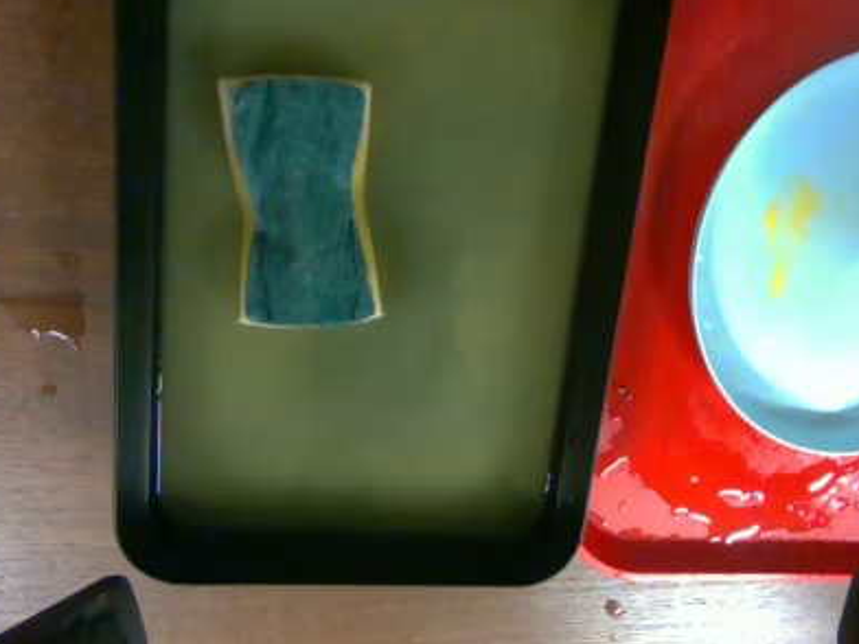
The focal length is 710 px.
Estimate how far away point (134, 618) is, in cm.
9.5
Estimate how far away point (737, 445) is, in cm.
35.7
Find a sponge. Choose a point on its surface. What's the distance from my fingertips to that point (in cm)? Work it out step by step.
Where the fingertips would meet: at (491, 612), depth ≈ 9.5 cm
Sponge: at (292, 117), depth ≈ 25.4 cm
Forward = object depth − fingertip depth = 25.4 − 9.5 = 15.9 cm
Right of the fingertips ≈ -7.3 cm
Down from the fingertips ≈ -12.1 cm
Straight-line distance = √(forward² + right² + down²) = √(15.9² + (-7.3)² + (-12.1)²) = 21.3 cm
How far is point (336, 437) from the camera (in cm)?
31.5
